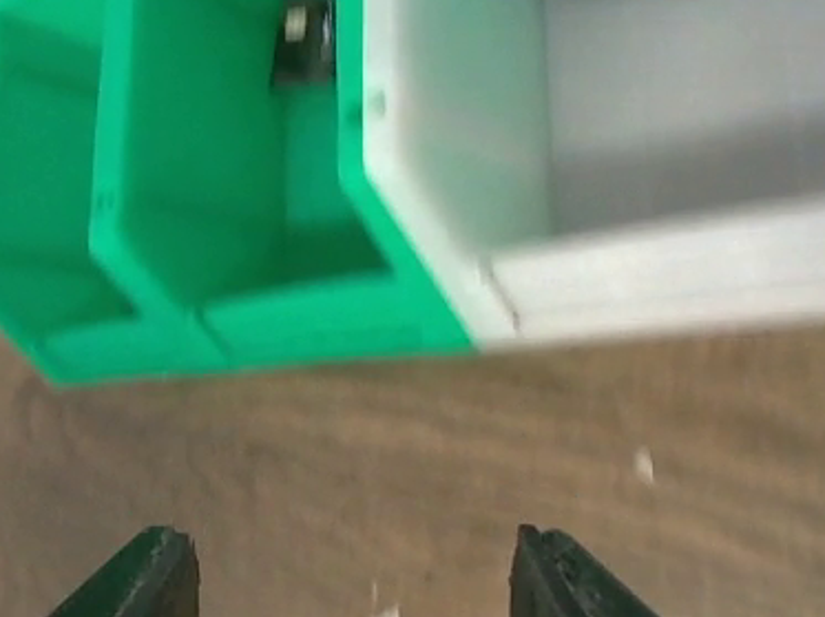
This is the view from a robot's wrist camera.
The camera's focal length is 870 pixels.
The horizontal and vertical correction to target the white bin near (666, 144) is 87 mm to the right and 1 mm up.
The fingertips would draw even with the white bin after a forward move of 162 mm.
